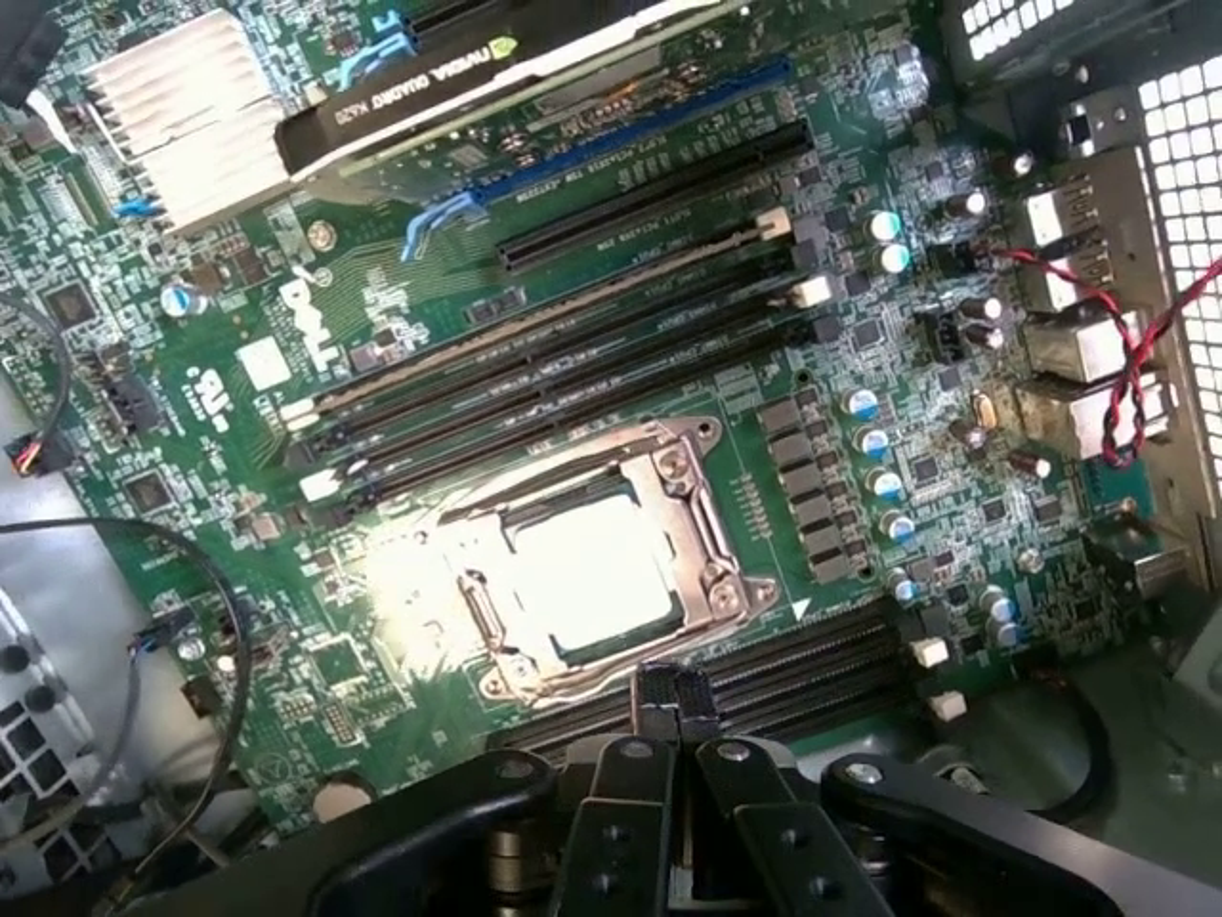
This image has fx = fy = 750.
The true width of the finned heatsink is 4.3cm.
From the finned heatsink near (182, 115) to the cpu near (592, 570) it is 16.7cm.
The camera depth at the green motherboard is 22.2cm.
